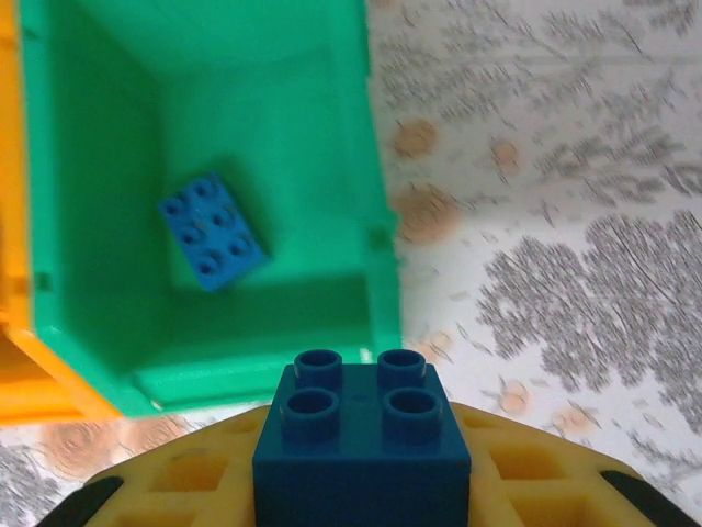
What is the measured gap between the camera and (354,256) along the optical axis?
0.210 m

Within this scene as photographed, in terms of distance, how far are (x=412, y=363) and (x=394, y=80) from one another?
0.172 m

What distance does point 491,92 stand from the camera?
0.704ft

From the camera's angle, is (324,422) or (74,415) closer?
(324,422)

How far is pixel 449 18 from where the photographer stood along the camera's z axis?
0.220m

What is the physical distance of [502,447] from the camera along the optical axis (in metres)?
0.071

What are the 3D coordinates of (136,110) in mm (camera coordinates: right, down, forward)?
(-101, -71, 198)

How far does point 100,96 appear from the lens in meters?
0.173

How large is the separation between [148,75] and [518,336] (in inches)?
8.69

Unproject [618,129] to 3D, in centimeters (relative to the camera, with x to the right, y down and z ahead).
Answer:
(12.9, -6.6, 20.7)

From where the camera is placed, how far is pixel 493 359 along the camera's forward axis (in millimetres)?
204

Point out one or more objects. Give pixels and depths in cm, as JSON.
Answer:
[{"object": "dark blue block", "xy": [362, 439], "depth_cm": 6.8}, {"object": "flat blue block", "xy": [213, 231], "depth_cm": 19.8}]

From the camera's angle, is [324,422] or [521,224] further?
[521,224]

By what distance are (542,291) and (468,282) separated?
3.5 centimetres

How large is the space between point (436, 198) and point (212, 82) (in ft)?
0.424

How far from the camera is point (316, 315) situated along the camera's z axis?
0.209m

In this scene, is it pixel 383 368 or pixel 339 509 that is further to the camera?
pixel 383 368

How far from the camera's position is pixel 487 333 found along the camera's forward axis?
0.672ft
